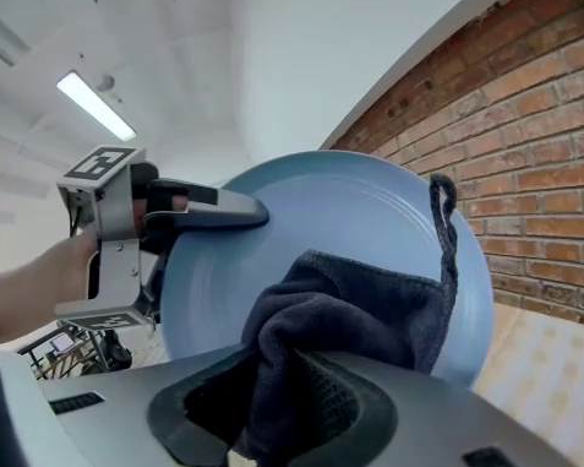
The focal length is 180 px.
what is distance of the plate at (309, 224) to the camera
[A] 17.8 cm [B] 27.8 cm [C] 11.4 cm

[A]

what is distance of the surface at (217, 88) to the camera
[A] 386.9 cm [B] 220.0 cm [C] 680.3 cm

[B]

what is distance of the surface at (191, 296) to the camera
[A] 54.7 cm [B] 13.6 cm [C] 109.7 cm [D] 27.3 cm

[B]

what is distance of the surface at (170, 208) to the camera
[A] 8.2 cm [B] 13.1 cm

[B]

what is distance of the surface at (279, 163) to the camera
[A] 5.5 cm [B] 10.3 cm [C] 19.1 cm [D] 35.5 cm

[C]

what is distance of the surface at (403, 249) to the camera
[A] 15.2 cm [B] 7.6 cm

[A]

